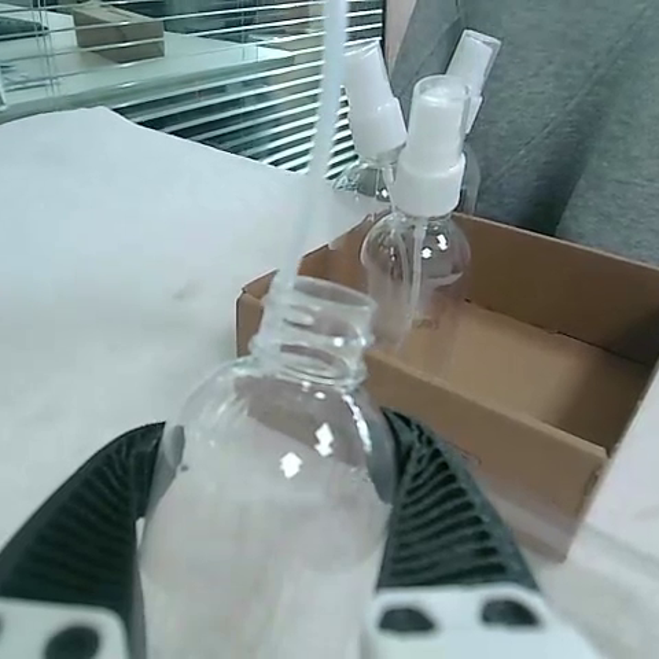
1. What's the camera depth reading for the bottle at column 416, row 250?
22.4 cm.
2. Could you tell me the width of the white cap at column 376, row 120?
1.8 cm.
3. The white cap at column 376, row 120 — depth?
25.7 cm.
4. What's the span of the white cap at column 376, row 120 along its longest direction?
4.2 cm.
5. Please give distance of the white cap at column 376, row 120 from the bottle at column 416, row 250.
6.7 cm.
